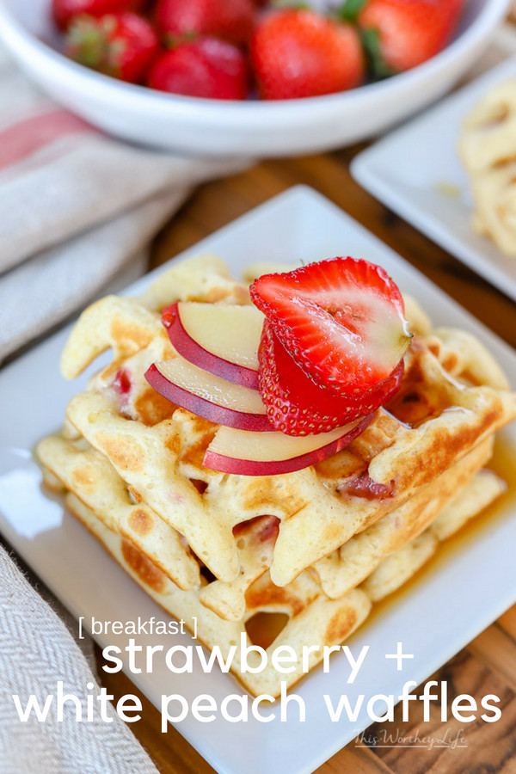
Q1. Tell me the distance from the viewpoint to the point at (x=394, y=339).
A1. ~31.7 centimetres

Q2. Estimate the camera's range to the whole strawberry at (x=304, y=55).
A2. ~45.5 centimetres

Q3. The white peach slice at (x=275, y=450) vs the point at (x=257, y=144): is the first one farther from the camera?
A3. no

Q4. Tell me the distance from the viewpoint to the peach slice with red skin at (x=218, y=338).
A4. ~33.1 centimetres

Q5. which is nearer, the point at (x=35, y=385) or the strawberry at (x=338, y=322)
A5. the strawberry at (x=338, y=322)

